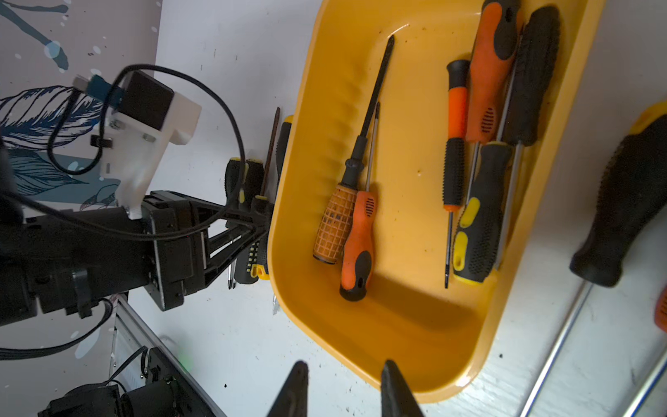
Quick one: how much further out is point (x=212, y=261) than point (x=494, y=210)?
Approximately 5.1 centimetres.
Point (x=391, y=257) and point (x=186, y=379): how much farther off is the second one?
Approximately 18.3 centimetres.
For this image, determine the depth of point (x=317, y=191).
Approximately 23.6 centimetres.
For point (x=134, y=300) and point (x=152, y=110), whose distance to the camera is larger?
Point (x=134, y=300).
Please estimate how far point (x=317, y=191) lies from point (x=391, y=257).
Approximately 8.0 centimetres.
